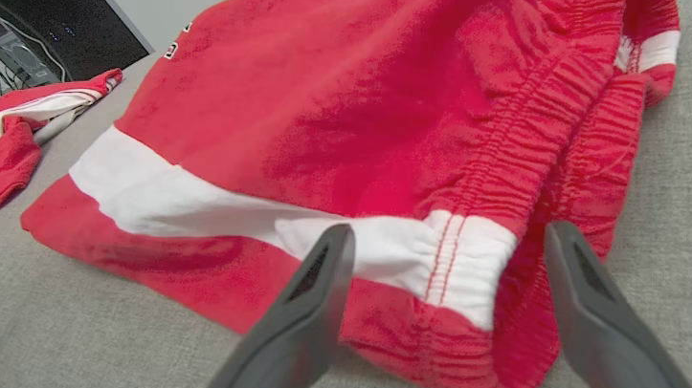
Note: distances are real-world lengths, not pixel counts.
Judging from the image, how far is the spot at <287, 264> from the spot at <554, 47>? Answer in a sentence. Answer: Taking depth into account, the spot at <287, 264> and the spot at <554, 47> are 113 mm apart.
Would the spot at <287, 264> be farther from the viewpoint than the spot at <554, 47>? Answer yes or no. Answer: yes
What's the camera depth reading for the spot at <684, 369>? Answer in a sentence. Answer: From the viewpoint of this photo, the spot at <684, 369> is 101 mm away.
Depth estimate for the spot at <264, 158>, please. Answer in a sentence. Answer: From the viewpoint of this photo, the spot at <264, 158> is 160 mm away.
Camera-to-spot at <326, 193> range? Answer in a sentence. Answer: From the lens, the spot at <326, 193> is about 154 mm away.
